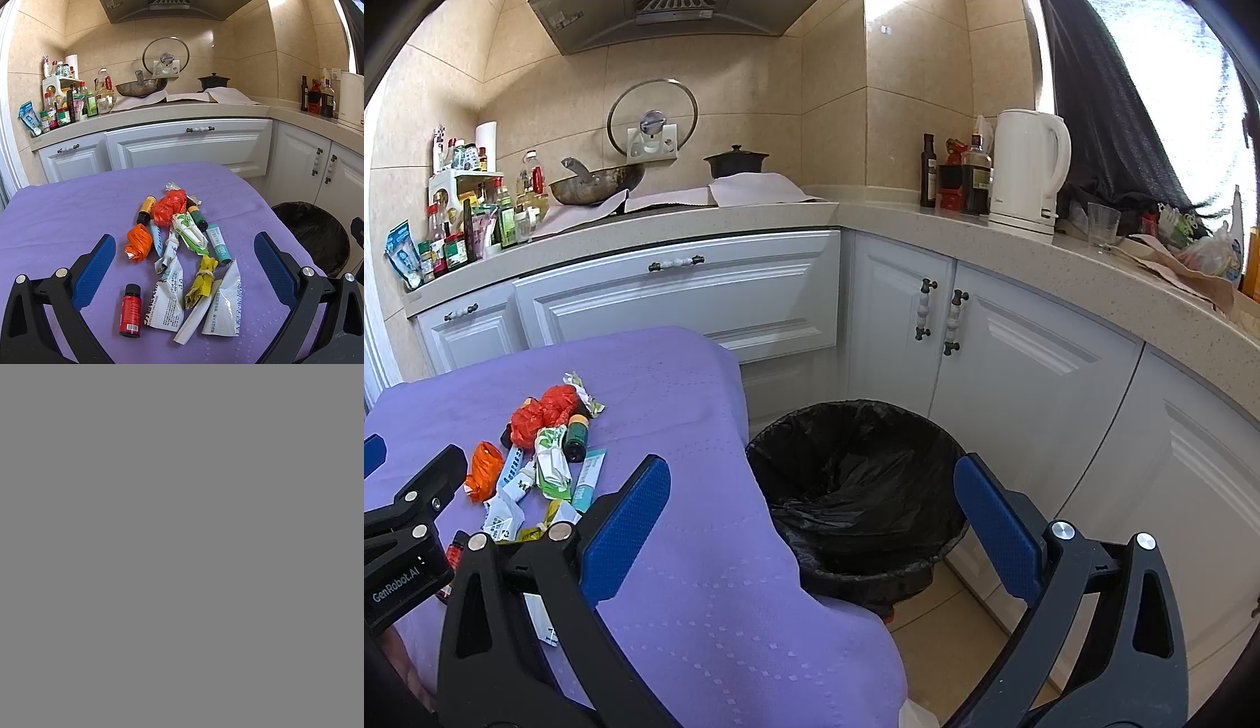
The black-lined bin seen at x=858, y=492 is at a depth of 45.9 cm.
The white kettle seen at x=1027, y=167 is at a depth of 49.7 cm.
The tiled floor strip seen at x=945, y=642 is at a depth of 55.1 cm.
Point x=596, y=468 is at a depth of 24.3 cm.
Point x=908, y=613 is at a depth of 63.9 cm.
